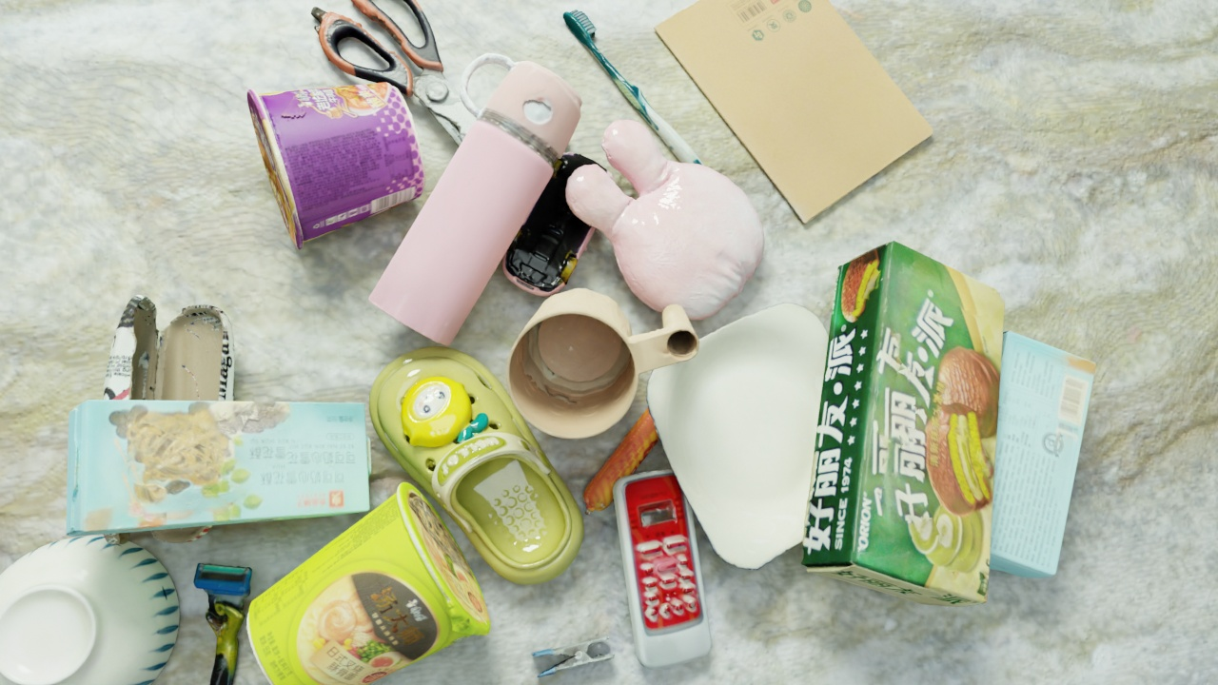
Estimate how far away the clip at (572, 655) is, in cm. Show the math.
Opposite edges: (534, 665), (610, 647)
Real span across the view ≈ 5.4 cm
Apparent span = √((610 − 534)² + (665 − 647)²) = 78 px
Focal length ≈ 870 px
Distance = focal length × real span ÷ apparent span = 870 × 5.4 ÷ 78 = 60.2 cm
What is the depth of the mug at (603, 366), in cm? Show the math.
Opposite edges: (509, 355), (695, 355)
Real span across the view ≈ 12.7 cm
Apparent span = 695 − 509 = 186 px
Distance = focal length × real span ÷ apparent span = 870 × 12.7 ÷ 186 = 59.4 cm
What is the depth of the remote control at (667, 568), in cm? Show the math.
Opposite edges: (648, 471), (676, 664)
Real span across the view ≈ 13.8 cm
Apparent span = √((676 − 648)² + (664 − 471)²) = 195 px
Distance = focal length × real span ÷ apparent span = 870 × 13.8 ÷ 195 = 61.6 cm
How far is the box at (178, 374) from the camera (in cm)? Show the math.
Opposite edges: (190, 305), (156, 539)
Real span across the view ≈ 15.8 cm
Apparent span = √((190 − 156)² + (539 − 305)²) = 236 px
Distance = focal length × real span ÷ apparent span = 870 × 15.8 ÷ 236 = 58.2 cm
